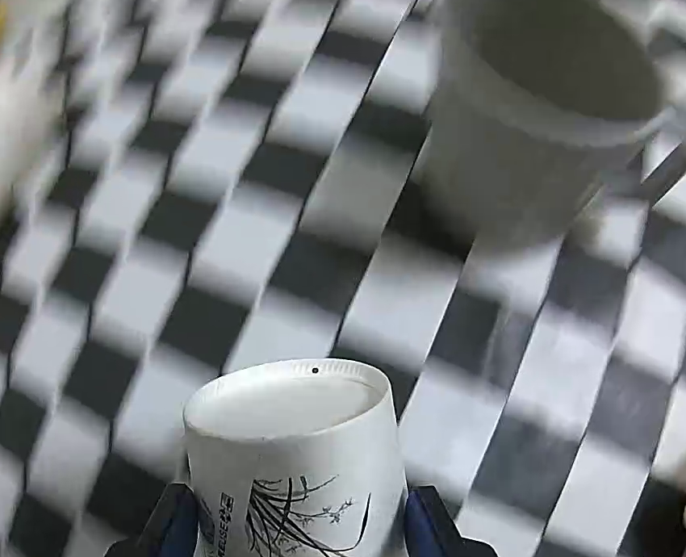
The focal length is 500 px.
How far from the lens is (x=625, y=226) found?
0.160 meters

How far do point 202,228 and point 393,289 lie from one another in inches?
2.71

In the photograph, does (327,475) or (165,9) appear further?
(165,9)

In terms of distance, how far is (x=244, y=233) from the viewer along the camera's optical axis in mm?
167

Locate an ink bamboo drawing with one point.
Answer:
(304, 540)

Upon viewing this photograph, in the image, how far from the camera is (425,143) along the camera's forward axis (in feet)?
0.570

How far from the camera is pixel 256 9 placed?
205mm

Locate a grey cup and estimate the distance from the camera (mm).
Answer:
(530,112), 103 mm

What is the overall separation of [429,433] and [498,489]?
0.090ft

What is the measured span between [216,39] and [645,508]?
0.247 meters

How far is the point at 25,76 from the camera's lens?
0.211 meters

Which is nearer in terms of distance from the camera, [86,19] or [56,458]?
[56,458]

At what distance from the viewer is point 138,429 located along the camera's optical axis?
0.147 metres

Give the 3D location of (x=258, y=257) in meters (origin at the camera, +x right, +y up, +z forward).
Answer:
(-0.028, 0.007, 0.163)

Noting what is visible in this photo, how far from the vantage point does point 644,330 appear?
0.481 ft

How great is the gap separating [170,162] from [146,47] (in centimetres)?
7.5

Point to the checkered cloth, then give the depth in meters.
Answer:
[223,225], 0.168 meters

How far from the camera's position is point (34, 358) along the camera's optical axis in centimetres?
15.9

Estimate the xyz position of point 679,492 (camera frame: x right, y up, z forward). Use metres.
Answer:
(0.116, -0.065, 0.128)
